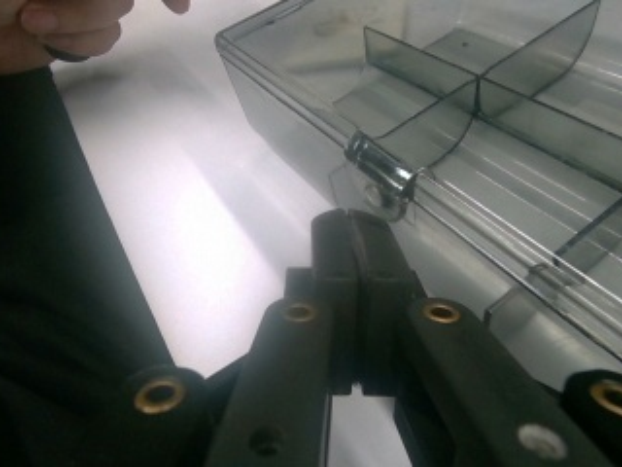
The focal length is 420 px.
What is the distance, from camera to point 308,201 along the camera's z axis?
0.157 meters

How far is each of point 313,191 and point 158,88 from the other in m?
0.133

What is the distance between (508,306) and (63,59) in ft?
0.835

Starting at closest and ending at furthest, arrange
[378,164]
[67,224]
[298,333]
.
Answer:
[298,333], [378,164], [67,224]

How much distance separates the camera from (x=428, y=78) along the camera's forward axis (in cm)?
15.7

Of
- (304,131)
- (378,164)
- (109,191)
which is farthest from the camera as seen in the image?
(109,191)

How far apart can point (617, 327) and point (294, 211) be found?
10.1cm

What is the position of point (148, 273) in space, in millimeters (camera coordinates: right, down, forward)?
(-59, 14, 153)

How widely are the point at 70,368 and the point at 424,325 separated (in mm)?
202

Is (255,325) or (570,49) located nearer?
(255,325)

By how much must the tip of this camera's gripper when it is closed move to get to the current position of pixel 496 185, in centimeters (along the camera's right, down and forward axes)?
(5.1, -2.2, 2.5)

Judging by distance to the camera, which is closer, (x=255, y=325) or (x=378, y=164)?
(x=378, y=164)

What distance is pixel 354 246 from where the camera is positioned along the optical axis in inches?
3.63

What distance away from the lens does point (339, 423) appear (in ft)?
0.342

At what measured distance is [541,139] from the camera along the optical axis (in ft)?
0.452

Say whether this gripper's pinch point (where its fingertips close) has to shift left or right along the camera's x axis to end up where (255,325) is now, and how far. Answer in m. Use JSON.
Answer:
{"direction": "left", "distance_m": 0.026}

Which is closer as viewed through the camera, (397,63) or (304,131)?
(304,131)

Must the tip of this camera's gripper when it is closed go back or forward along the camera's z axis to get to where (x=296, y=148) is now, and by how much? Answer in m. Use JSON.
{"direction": "forward", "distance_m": 0.033}

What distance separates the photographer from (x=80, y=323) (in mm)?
222

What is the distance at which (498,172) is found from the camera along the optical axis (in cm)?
14.0

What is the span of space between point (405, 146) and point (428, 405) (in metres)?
0.107

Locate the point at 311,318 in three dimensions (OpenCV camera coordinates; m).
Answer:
(0.000, 0.014, 0.071)

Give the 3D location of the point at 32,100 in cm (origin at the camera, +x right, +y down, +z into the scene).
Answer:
(-17.4, -8.3, 26.3)

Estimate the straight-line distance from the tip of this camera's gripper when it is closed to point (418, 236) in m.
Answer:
0.032

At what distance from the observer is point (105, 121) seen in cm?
22.7

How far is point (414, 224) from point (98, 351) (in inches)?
6.85

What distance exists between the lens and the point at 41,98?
0.876 ft
